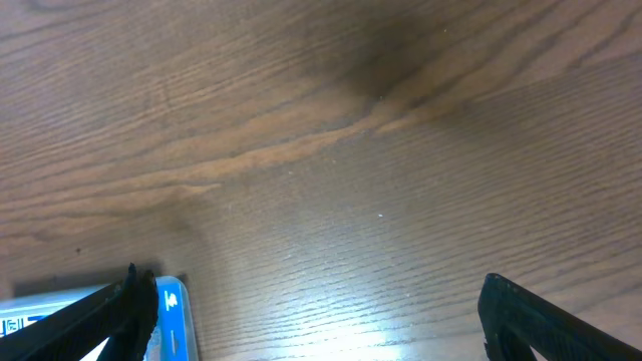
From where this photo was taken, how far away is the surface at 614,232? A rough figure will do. about 22 cm
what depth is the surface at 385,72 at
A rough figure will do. about 26 cm
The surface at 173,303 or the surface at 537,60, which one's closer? the surface at 537,60
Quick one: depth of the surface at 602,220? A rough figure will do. about 22 cm
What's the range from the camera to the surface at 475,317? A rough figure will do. about 24 cm
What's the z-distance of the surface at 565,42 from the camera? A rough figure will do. about 23 cm
